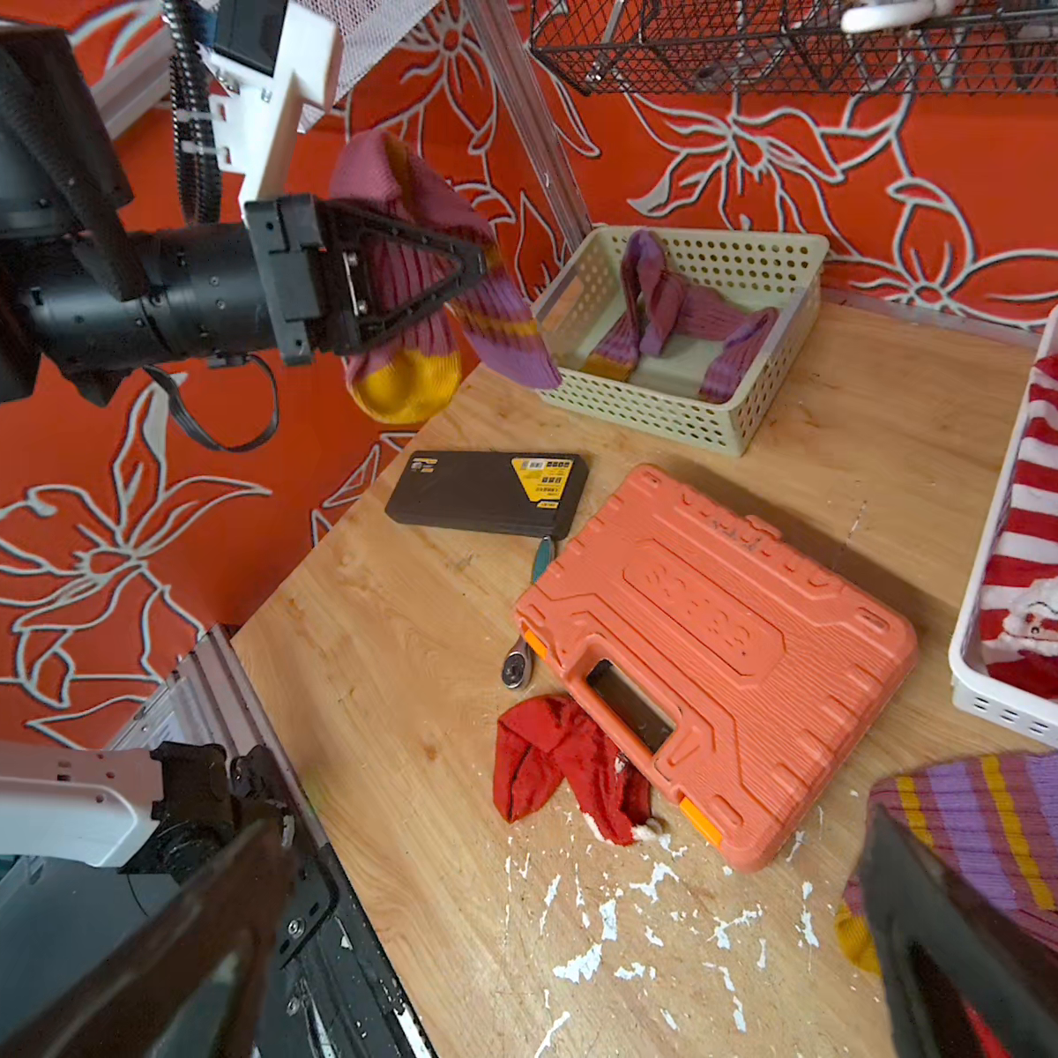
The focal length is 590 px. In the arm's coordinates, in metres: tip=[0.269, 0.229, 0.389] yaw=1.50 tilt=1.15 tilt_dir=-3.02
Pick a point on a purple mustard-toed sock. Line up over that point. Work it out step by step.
Purple mustard-toed sock: at (412, 381)
Spot straight below the gripper: (803, 963)
Offset right in the picture ~ -0.142 m
Offset up in the picture ~ 0.255 m
Picture right, in the arm's axes = (cos(yaw), sin(yaw)) = (cos(1.50), sin(1.50)) = (0.071, 0.997)
Picture up, in the arm's axes = (-sin(yaw), cos(yaw)) = (-0.997, 0.071)
Move = offset right * picture right + offset up * picture up = -0.142 * (0.071, 0.997) + 0.255 * (-0.997, 0.071) = (-0.264, -0.123) m
Target = tip + move = (0.269, 0.229) + (-0.264, -0.123) = (0.005, 0.106) m
Distance to move = sqrt((-0.264)**2 + (-0.123)**2) = 0.291 m
Lined up before the move (within 0.02 m)? 0.291 >= 0.02, so no
